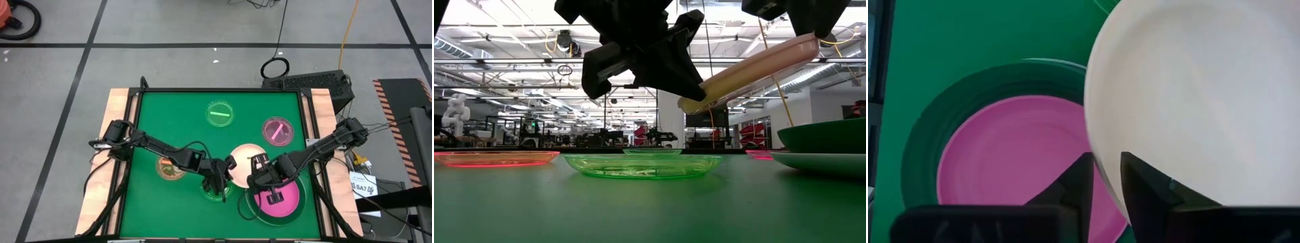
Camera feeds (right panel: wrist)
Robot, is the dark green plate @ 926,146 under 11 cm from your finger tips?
no
